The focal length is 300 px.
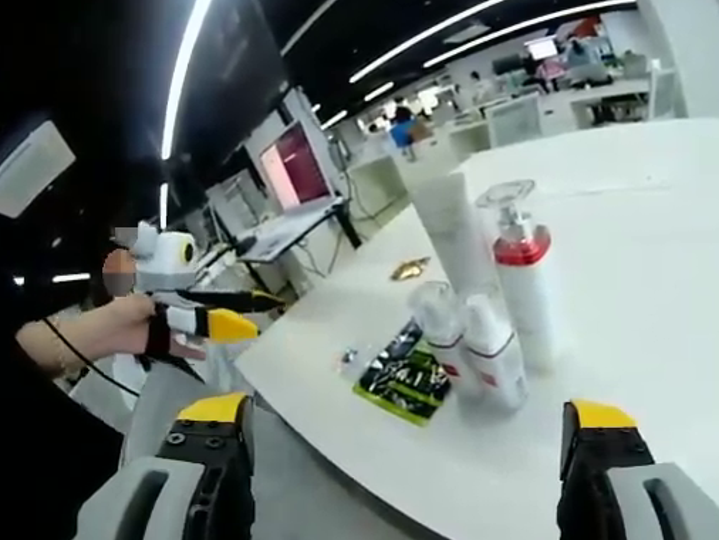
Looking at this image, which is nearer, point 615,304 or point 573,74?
point 615,304

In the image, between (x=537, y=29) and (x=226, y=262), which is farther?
(x=537, y=29)

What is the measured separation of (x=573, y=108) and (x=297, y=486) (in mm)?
2645

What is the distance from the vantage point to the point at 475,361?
19.5 centimetres

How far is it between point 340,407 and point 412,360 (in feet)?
0.331

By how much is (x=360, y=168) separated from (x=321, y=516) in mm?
3780

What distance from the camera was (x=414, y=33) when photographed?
3.658 metres

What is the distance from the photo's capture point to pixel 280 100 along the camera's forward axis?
0.596 meters

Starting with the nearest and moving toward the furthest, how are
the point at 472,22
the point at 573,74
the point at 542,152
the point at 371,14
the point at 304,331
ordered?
the point at 304,331, the point at 542,152, the point at 573,74, the point at 371,14, the point at 472,22

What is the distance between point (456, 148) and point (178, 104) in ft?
9.659

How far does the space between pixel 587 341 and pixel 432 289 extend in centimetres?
16.6

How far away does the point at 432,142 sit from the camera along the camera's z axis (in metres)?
2.646

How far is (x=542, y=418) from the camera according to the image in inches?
7.30

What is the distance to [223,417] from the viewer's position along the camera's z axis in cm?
9.0

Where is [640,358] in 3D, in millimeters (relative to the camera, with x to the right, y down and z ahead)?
(232, 78, 161)

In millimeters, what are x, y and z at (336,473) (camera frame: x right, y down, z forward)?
(-30, 210, 259)

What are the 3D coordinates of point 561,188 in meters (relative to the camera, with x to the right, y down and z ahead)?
(0.405, -0.167, 0.491)

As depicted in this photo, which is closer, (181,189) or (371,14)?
(181,189)

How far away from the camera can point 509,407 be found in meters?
0.203

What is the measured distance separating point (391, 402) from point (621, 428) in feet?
0.829

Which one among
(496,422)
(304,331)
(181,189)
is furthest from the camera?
(181,189)

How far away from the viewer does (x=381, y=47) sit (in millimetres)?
3905

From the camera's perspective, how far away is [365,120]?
4.916 m
